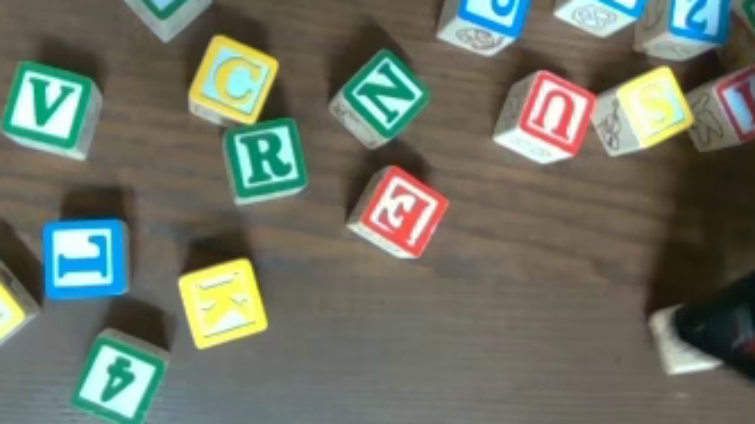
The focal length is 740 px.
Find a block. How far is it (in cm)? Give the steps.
Pixel: (234, 78)
Opposite edges: (214, 124), (249, 45)
Size in pixels = √((249 − 214)² + (124 − 45)²) = 86 px
True size ≈ 3.6 cm
Distance from the camera = focal length × true size ÷ size in pixels = 740 × 3.6 ÷ 86 = 31.0 cm
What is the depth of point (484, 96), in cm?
35.4
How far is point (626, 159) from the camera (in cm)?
36.4
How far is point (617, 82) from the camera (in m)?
0.366
